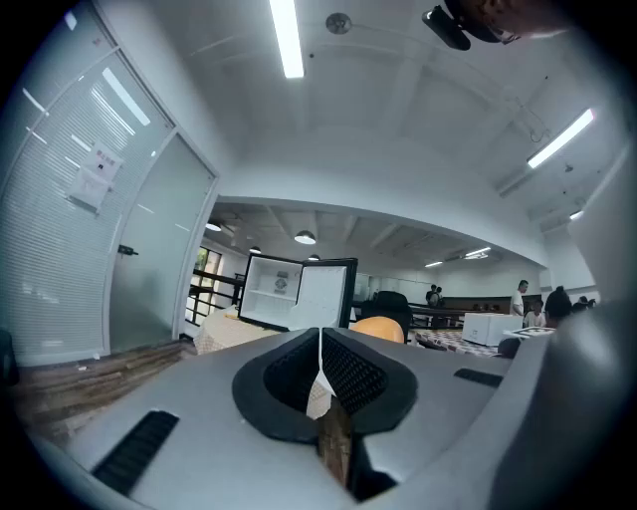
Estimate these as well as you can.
How far from the camera would you say the surface at (291,297) is? -> Approx. 114 cm.
How far from the camera would you say the surface at (413,217) is? -> Approx. 189 cm.
How far from the camera would you say the surface at (405,174) is? -> Approx. 200 cm.
How far from the camera would you say the surface at (304,212) is? -> Approx. 392 cm.
How far from the camera would you say the surface at (305,174) is? -> Approx. 208 cm.
How far from the camera would you say the surface at (196,196) is? -> Approx. 167 cm.
What depth would a depth sensor at the camera report for the surface at (330,136)? -> Approx. 219 cm.
Checking: how far is the surface at (305,174) from the surface at (405,174)? -> Approx. 156 cm.
